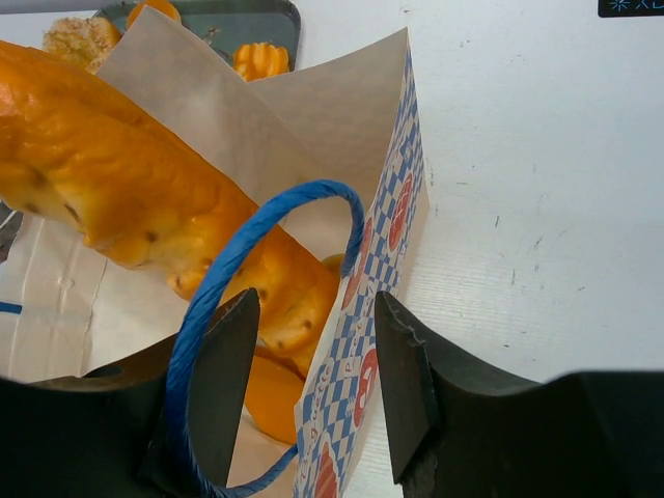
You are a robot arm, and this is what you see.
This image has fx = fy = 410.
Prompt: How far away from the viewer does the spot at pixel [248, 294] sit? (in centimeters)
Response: 13.9

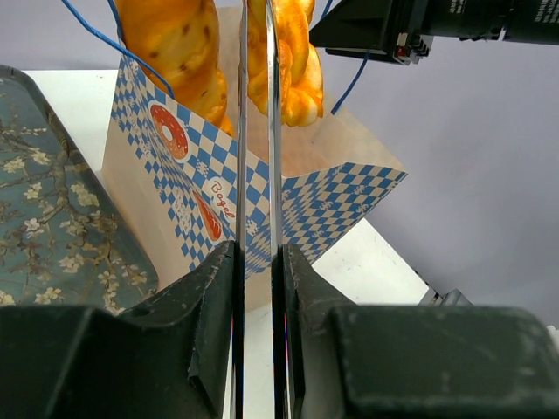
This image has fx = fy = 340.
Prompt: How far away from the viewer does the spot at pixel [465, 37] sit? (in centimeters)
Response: 27.2

